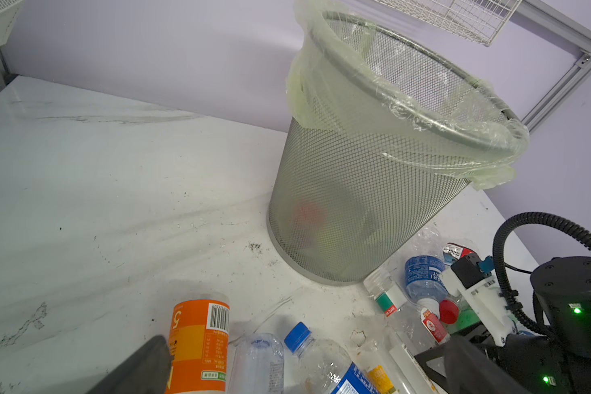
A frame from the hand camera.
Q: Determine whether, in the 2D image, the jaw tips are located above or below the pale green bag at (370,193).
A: Below
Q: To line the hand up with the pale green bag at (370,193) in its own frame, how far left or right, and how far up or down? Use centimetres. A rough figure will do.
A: Right 6 cm, down 4 cm
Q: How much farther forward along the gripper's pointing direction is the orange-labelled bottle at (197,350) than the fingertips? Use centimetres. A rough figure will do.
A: Approximately 11 cm
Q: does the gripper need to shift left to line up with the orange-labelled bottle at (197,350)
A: Yes
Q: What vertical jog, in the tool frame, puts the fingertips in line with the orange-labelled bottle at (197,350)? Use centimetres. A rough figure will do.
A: Down 15 cm
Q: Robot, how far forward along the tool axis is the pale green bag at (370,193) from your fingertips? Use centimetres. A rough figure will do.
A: Approximately 20 cm
